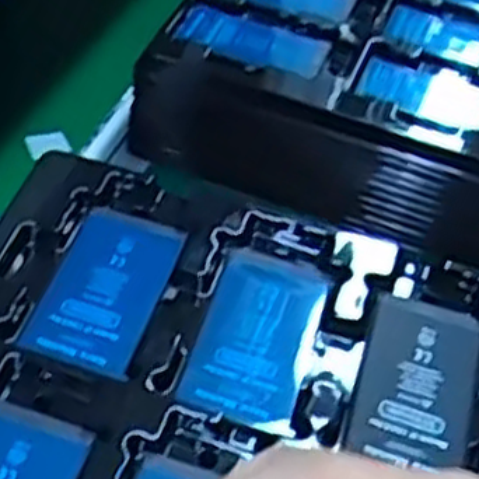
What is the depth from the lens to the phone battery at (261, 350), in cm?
37.8
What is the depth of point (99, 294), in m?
0.39
